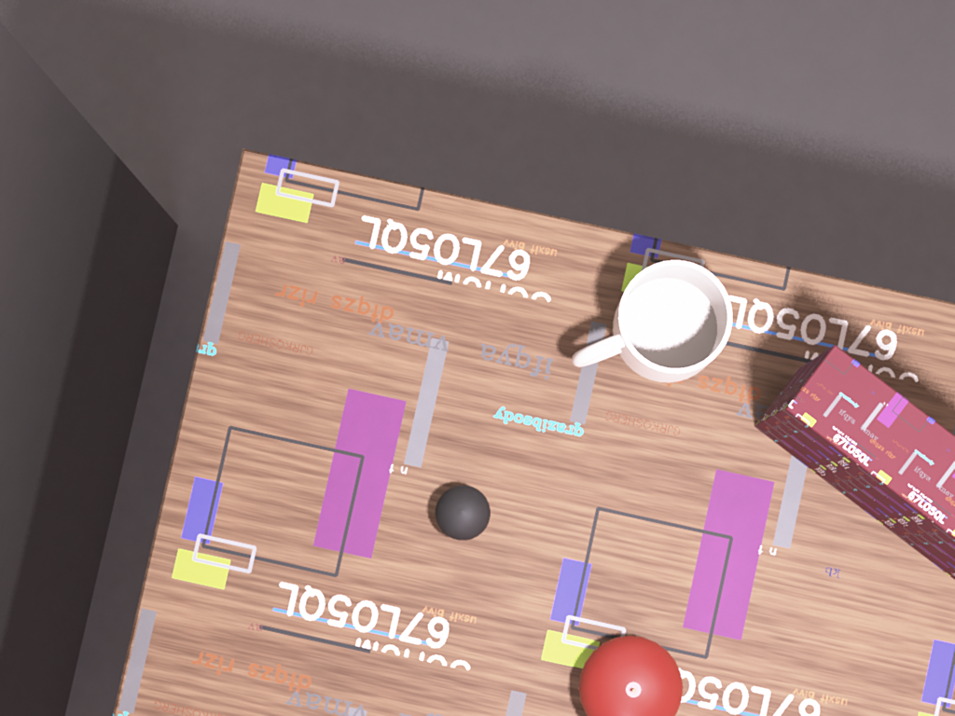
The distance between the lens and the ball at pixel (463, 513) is 190 cm.
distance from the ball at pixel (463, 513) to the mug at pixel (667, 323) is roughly 21 cm
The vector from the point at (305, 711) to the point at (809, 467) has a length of 40 cm.
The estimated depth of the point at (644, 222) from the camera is 269 cm.
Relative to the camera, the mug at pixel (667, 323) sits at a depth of 195 cm.
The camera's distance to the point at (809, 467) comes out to 193 cm.
